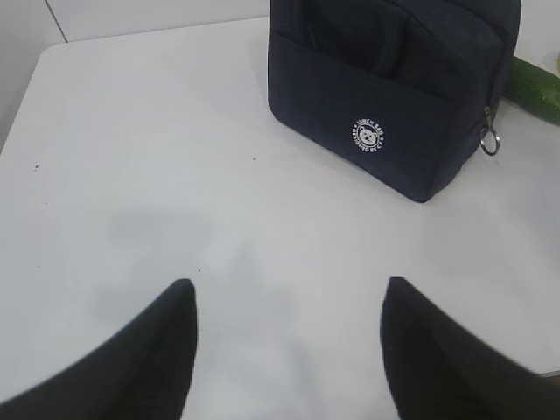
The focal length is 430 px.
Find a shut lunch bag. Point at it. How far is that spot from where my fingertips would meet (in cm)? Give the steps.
Where the fingertips would meet: pixel (288, 309), depth ≈ 12.0 cm
Shut lunch bag: pixel (394, 79), depth ≈ 36.3 cm
Ahead = object depth - fingertip depth = 36.3 - 12.0 = 24.3 cm
Right of the fingertips ≈ 9.3 cm
Down from the fingertips ≈ -13.0 cm
Total distance = √(ahead² + right² + down²) = √(24.3² + 9.3² + (-13.0)²) = 29.1 cm
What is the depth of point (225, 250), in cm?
40.3
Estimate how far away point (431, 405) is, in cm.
8.3
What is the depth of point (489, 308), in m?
0.35
